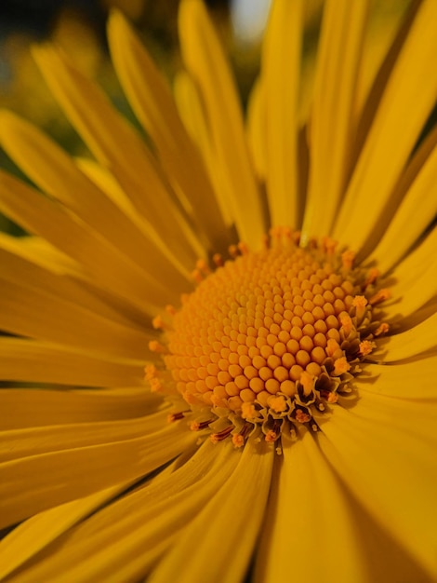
<question>Estimate the distance from the camera to the curved petal at pixel (164, 127). Report lengths in cm. Number only.</question>
<answer>7.3</answer>
<question>What's the length of the vector from point (88, 288) to the disc floret at pixel (269, 339) (cm)? Number only.</question>
<answer>1.6</answer>
<question>depth of the disc floret
Report lengths in cm. Number only.</question>
<answer>6.4</answer>
<question>Report the depth value at point (330, 301). Report lengths in cm. Number only.</question>
<answer>6.5</answer>
